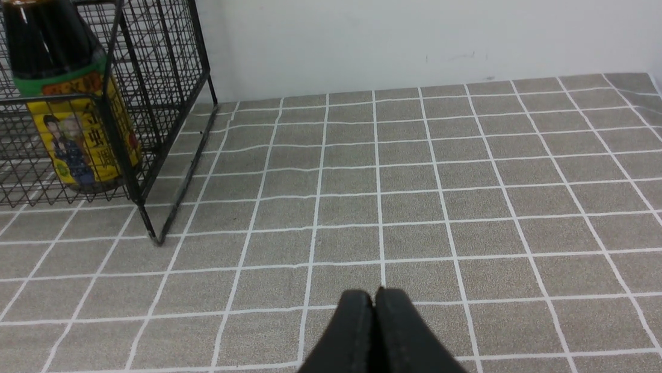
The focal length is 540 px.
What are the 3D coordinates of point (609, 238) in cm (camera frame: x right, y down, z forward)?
(18.9, 3.5, 36.4)

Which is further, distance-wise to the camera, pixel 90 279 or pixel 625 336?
pixel 90 279

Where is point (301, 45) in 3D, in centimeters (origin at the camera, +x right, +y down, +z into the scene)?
(-3.0, -14.5, 56.3)

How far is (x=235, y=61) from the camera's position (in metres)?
0.575

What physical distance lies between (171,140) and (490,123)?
285 mm

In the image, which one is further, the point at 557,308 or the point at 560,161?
the point at 560,161

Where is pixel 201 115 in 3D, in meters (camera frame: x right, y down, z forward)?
(-0.133, -0.073, 0.570)

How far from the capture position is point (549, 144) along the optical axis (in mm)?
466

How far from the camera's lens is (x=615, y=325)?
0.305m

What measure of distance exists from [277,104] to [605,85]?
1.111 feet

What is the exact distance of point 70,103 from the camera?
33.3cm

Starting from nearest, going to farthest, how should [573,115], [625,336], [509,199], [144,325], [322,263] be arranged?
[625,336], [144,325], [322,263], [509,199], [573,115]

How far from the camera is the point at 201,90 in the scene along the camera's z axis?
22.96 inches

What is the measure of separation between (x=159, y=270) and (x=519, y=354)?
237mm

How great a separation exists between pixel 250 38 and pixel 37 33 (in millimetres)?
259

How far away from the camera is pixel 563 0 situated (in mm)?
525

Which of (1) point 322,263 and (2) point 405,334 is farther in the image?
(1) point 322,263

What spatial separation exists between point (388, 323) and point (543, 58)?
0.535 m

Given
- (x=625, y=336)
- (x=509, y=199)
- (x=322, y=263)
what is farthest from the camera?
(x=509, y=199)

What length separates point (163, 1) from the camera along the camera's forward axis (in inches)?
19.27

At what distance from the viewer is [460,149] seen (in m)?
0.473

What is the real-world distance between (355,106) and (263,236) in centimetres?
21.1

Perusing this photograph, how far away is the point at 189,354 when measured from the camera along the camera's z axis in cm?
31.6
